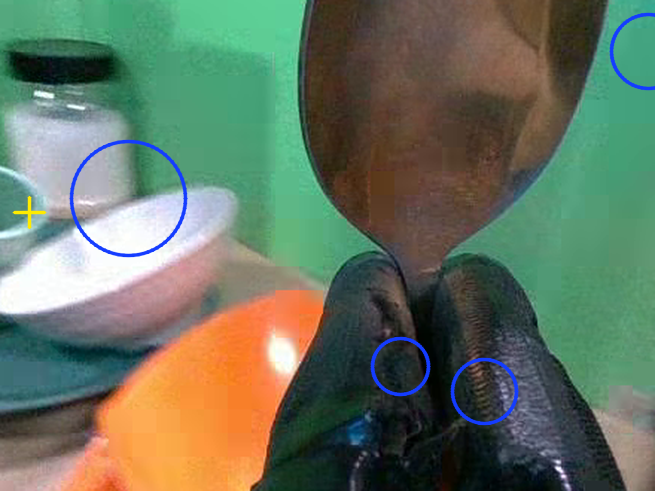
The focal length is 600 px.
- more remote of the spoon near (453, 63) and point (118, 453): Point (118, 453).
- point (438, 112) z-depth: 91 millimeters.
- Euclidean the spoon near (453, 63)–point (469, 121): 9 millimeters.
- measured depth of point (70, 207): 536 millimeters.
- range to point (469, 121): 93 millimeters.
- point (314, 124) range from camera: 89 millimeters.
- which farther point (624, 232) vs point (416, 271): Point (624, 232).
